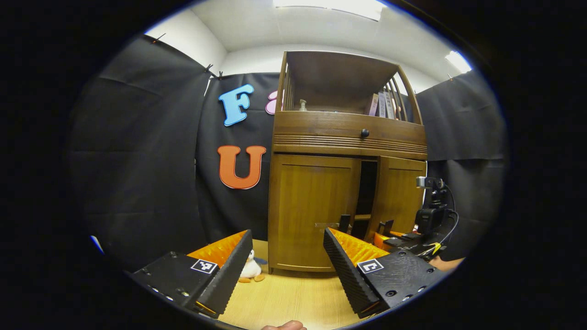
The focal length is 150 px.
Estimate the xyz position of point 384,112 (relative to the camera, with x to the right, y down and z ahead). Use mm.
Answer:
(462, -305, 586)

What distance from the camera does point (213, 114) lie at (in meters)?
0.799

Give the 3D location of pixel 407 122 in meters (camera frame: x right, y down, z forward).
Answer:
(0.397, -0.172, 0.370)

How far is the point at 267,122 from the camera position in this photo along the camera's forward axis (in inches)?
34.07

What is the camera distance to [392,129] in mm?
379

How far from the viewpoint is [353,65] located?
1.673 feet

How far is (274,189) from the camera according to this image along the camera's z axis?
0.421m

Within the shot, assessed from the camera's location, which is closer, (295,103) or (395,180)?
(395,180)

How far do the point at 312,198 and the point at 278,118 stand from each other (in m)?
0.290

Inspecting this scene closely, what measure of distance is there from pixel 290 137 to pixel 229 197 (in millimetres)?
633

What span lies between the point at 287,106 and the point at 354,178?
1.442 ft

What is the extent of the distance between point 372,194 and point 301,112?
36.3cm

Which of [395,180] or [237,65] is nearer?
[395,180]

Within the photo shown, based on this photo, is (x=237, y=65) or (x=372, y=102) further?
(x=237, y=65)

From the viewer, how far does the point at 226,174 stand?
2.670 feet

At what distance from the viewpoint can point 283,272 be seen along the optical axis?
0.463 metres

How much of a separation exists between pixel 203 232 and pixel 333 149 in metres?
0.909

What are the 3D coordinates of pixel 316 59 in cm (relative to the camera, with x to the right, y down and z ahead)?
(11.3, -57.7, 51.2)

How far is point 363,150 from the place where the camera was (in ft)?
1.277

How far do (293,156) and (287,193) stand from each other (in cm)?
12.1

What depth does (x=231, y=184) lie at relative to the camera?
0.817m

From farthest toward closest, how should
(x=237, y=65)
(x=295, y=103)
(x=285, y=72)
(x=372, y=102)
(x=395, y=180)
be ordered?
(x=237, y=65)
(x=295, y=103)
(x=372, y=102)
(x=285, y=72)
(x=395, y=180)

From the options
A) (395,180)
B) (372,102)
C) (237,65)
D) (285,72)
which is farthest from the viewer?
(237,65)
